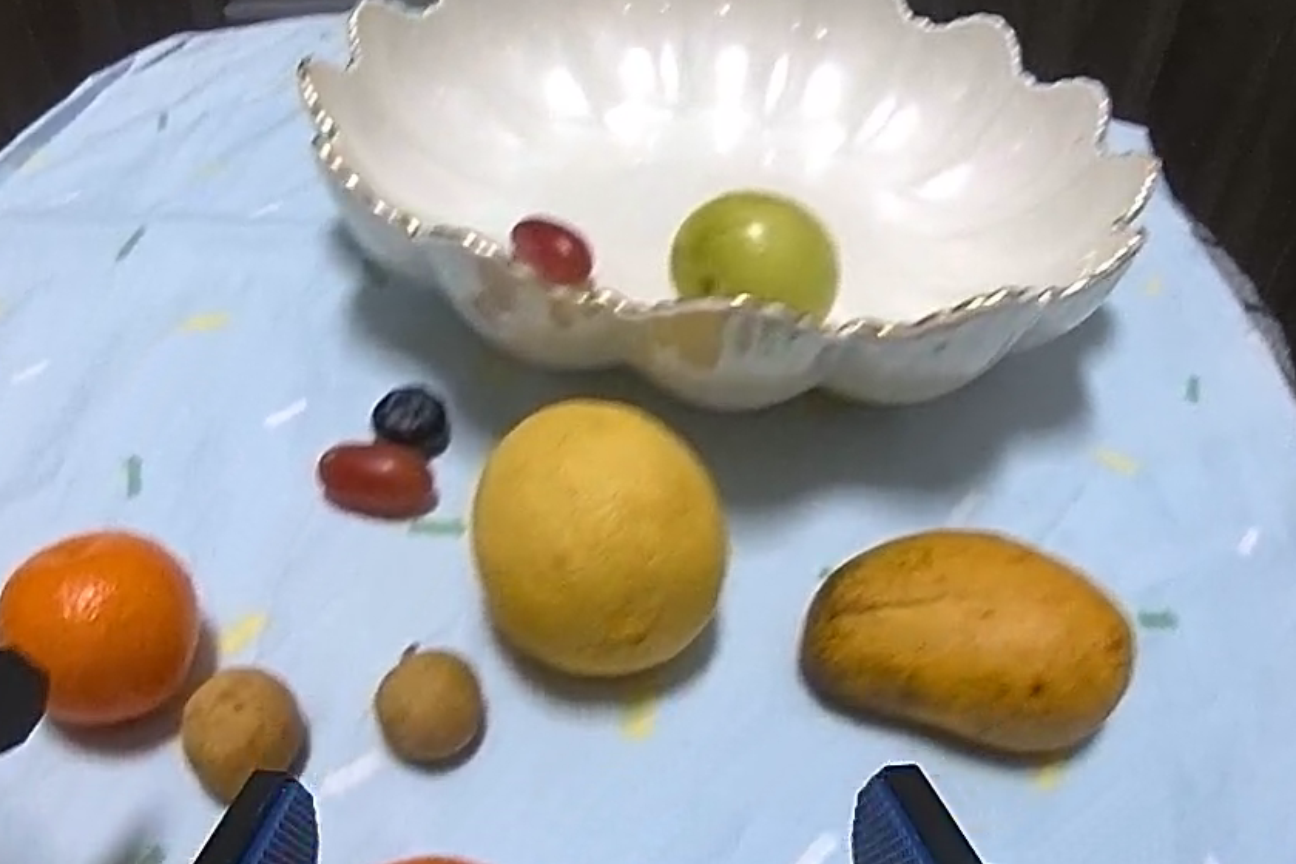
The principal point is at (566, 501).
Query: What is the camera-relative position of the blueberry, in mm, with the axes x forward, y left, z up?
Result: (250, 45, 29)
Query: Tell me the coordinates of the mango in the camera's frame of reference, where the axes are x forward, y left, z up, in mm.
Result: (184, -81, -23)
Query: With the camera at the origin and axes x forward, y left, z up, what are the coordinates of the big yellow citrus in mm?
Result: (180, -4, -1)
